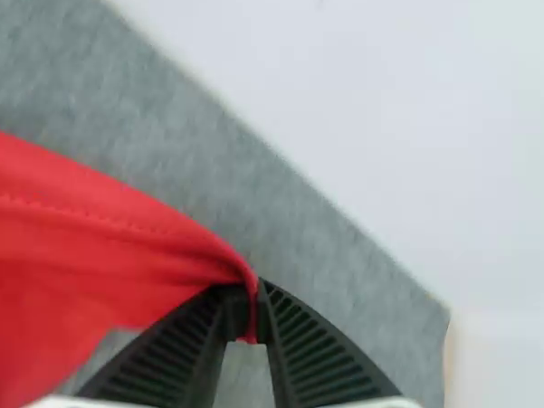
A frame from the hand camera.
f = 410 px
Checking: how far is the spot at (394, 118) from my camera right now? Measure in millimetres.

The spot at (394, 118) sits about 316mm away.

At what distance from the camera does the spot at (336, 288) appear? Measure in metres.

0.413m from the camera.

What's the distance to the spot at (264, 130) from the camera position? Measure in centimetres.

About 38.6cm.

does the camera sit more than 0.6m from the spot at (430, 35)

no

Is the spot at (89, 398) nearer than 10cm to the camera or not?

yes

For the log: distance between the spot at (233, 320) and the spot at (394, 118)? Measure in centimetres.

About 24.3cm.

